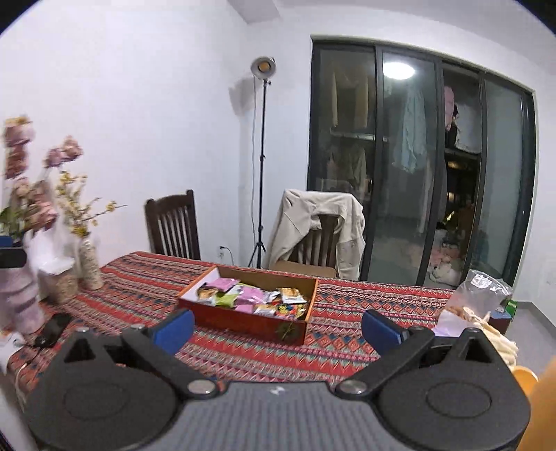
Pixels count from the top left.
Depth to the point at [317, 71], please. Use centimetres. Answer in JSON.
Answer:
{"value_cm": 183.7}
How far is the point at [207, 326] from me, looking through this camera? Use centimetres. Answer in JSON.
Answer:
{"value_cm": 60.7}
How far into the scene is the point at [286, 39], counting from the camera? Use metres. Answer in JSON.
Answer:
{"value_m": 1.686}
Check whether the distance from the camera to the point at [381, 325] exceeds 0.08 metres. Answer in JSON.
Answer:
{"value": true}
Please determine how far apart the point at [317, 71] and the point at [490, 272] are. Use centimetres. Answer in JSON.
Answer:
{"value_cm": 256.0}
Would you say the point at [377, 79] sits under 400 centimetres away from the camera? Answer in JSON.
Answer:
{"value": true}
